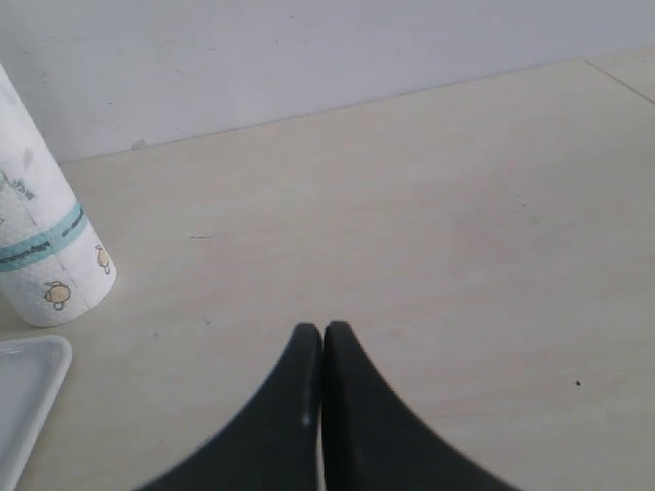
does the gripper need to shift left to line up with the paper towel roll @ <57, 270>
yes
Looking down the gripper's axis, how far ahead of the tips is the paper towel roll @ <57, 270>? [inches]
10.3 in
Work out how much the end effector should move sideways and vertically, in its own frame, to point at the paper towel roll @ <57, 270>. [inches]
left 8.1 in; down 3.9 in
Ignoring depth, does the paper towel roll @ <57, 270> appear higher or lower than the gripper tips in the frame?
higher
